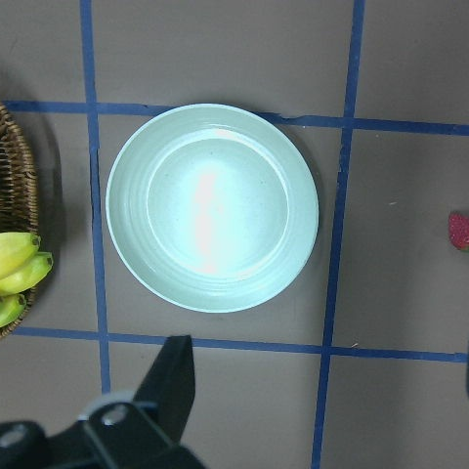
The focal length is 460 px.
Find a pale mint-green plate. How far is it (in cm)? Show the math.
Pixel: (212, 202)
Edge pixels: (106, 208), (318, 208)
Span in pixels = 318 - 106 = 212 px
Physical span: about 19.4 cm
Depth = focal length * physical span / span in pixels = 460 * 19.4 / 212 = 42.1 cm
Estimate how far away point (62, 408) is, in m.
0.507
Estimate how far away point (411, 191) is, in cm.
43.8
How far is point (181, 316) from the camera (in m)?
0.475
